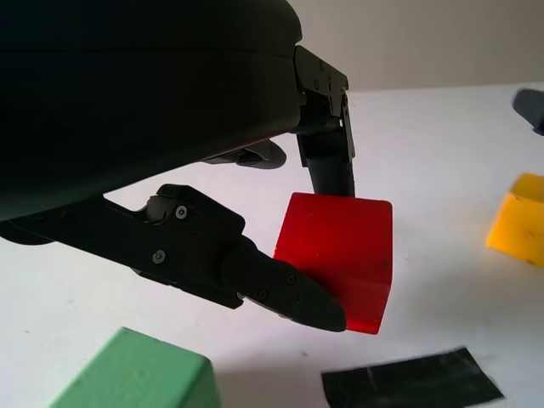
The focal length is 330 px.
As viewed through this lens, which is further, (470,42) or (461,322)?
(470,42)

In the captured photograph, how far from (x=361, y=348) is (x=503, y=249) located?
129 mm

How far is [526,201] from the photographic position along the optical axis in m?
0.20

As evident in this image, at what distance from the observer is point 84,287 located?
0.740ft

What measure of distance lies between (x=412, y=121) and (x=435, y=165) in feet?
0.30

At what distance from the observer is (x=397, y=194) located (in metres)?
0.29

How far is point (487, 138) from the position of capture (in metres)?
0.36

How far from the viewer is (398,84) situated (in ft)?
1.60

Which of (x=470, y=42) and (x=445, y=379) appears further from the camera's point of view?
(x=470, y=42)

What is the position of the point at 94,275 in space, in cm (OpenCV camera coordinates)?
(-12.5, 5.3, 23.5)

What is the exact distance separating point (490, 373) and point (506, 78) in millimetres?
455

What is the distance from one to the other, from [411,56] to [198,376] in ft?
1.60

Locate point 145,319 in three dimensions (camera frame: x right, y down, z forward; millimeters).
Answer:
(-77, 73, 204)

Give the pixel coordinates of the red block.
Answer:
(337, 257)

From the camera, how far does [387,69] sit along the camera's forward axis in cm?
47.6

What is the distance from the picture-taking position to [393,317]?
20.1cm

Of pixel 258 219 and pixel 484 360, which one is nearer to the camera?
pixel 484 360

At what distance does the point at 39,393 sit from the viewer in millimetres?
171
